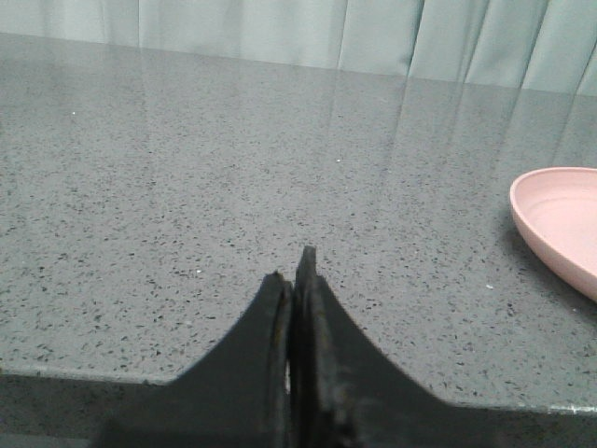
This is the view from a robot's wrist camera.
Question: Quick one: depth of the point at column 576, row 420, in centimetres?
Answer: 18.4 centimetres.

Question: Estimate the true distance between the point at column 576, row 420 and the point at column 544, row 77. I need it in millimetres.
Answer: 712 millimetres.

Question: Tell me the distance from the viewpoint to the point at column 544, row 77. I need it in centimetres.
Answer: 76.1 centimetres.

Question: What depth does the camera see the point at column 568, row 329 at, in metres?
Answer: 0.227 metres.

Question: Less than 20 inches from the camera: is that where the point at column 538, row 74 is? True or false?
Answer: False.

